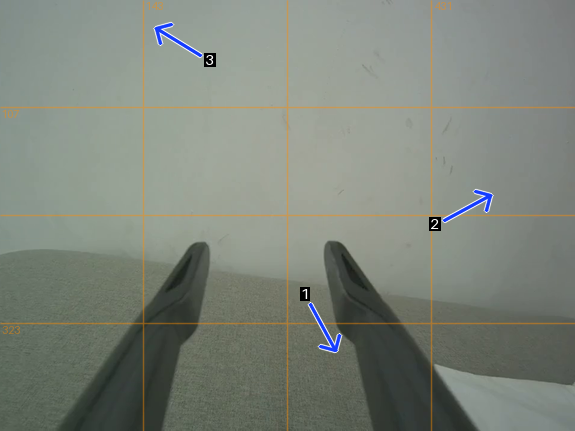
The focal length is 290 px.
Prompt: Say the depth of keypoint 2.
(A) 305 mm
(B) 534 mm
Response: B

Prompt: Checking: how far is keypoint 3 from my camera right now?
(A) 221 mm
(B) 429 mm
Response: B

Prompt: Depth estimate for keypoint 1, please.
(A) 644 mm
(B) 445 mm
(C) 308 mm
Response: C

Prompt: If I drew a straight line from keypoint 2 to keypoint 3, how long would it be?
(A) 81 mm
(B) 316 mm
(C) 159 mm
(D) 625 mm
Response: D

